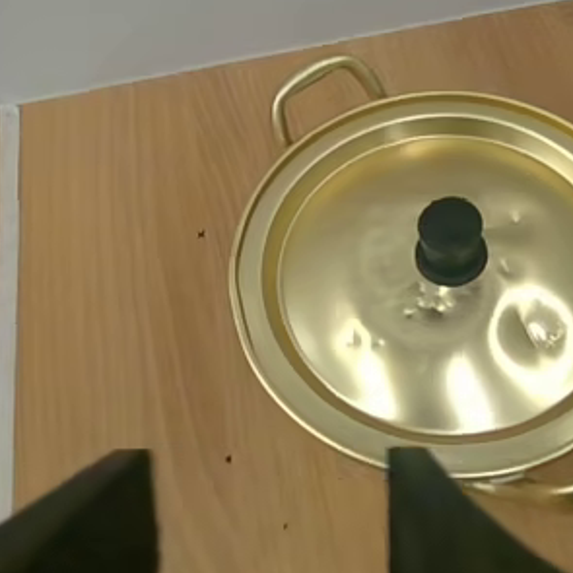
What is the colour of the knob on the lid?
Black.

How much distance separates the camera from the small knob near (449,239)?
26.7 cm.

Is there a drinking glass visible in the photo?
No, there is not.

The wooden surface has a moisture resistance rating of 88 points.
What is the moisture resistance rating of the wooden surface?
The wooden surface has a moisture resistance rating of 88 points.

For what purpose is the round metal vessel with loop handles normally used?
It is normally used for cooking food.

